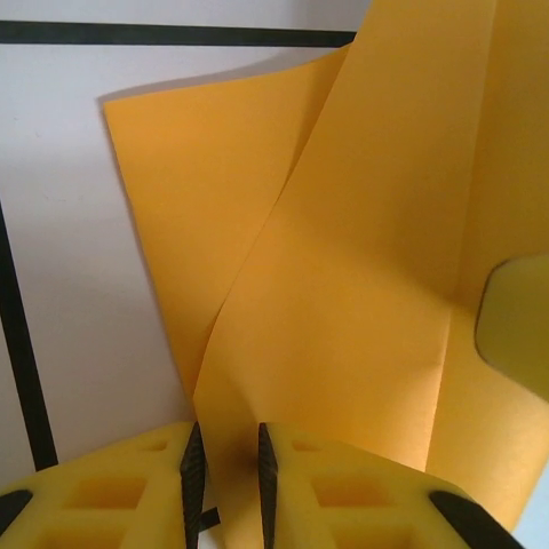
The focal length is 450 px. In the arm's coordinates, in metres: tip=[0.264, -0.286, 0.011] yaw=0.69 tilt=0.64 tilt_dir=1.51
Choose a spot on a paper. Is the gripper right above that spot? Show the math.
Paper: at (364, 286)
Where the gripper would land: (231, 441)
Offset right in the image ≈ 0.032 m
Offset up in the image ≈ 0.032 m
Image right, in the arm's axes = (cos(yaw), sin(yaw)) = (cos(0.69), sin(0.69)) = (0.771, 0.637)
Image up, in the arm's axes = (-sin(yaw), cos(yaw)) = (-0.637, 0.771)
Move = offset right × image right + offset up × image up = 0.032 × (0.771, 0.637) + 0.032 × (-0.637, 0.771) = (0.004, 0.045) m
New position = tip + move = (0.264, -0.286) + (0.004, 0.045) = (0.268, -0.241) m
Distance to move = √(0.004² + 0.045²) = 0.045 m
Lined up (within 0.02 m)? 0.045 ≥ 0.02, so no
